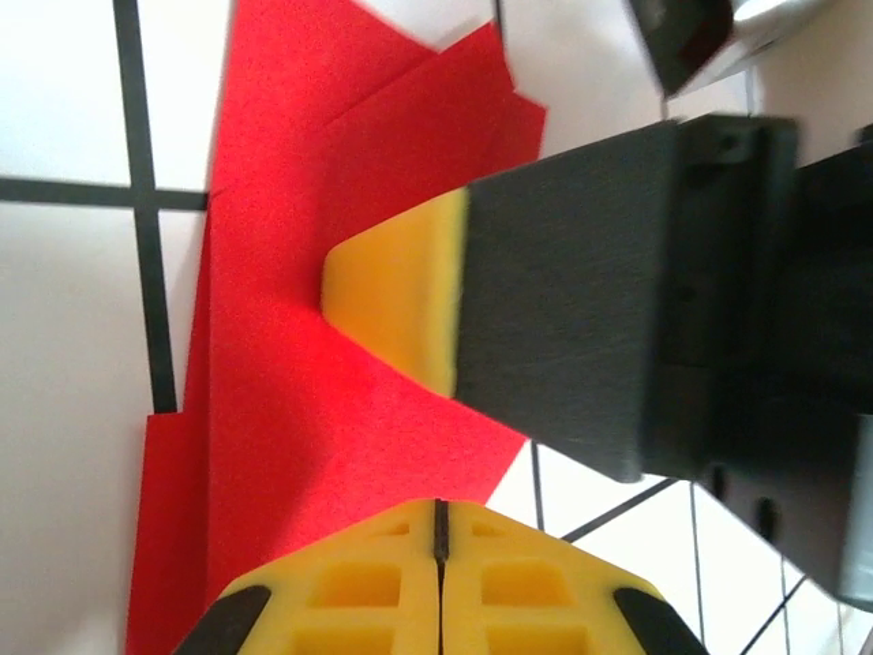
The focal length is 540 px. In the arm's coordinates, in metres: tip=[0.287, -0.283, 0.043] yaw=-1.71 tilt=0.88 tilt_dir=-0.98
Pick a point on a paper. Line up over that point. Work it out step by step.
Paper: at (295, 205)
Going straight down, the gripper lands at: (340, 495)
Error right in the picture ≈ -0.013 m
Error up in the picture ≈ 0.062 m
Picture right, in the arm's axes = (cos(yaw), sin(yaw)) = (cos(-1.71), sin(-1.71)) = (-0.139, -0.990)
Picture up, in the arm's axes = (-sin(yaw), cos(yaw)) = (0.990, -0.139)
Move = error right * picture right + error up * picture up = -0.013 * (-0.139, -0.990) + 0.062 * (0.990, -0.139) = (0.063, 0.004) m
Target = tip + move = (0.287, -0.283) + (0.063, 0.004) = (0.350, -0.279) m
Length of the move = sqrt(0.063^2 + 0.004^2) = 0.063 m
Lined up before moving (within 0.02 m)? 0.063 >= 0.02, so no
